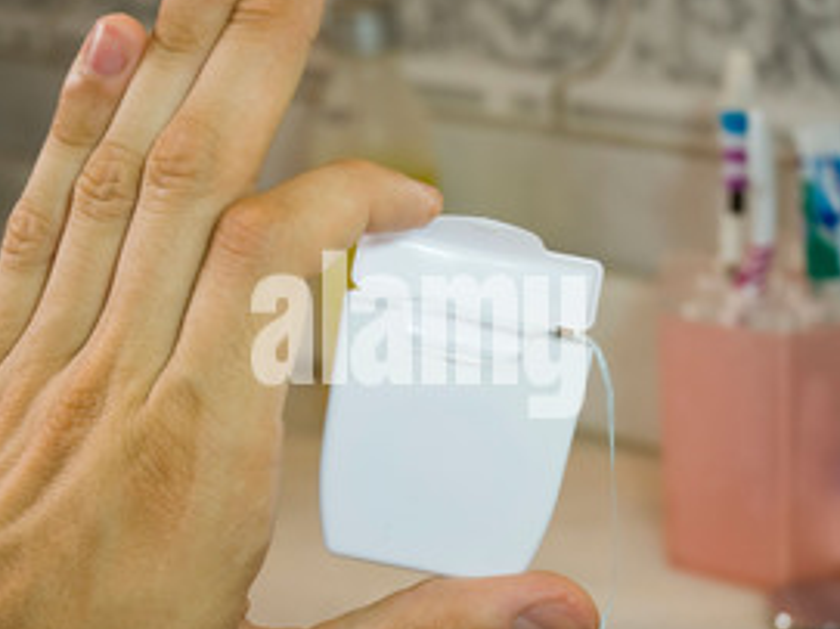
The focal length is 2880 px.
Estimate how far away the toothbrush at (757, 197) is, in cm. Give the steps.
Opposite edges: (763, 112), (753, 284)
Real size across the view ≈ 5.9 cm
Size in pixels = √((763 − 753)² + (284 − 112)²) = 172 px
Distance from the camera = focal length × real size ÷ size in pixels = 2880 × 5.9 ÷ 172 = 98.8 cm
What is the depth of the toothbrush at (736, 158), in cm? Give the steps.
Opposite edges: (739, 44), (729, 271)
Real size across the view ≈ 7.8 cm
Size in pixels = √((739 − 729)² + (271 − 44)²) = 227 px
Distance from the camera = focal length × real size ÷ size in pixels = 2880 × 7.8 ÷ 227 = 99.0 cm
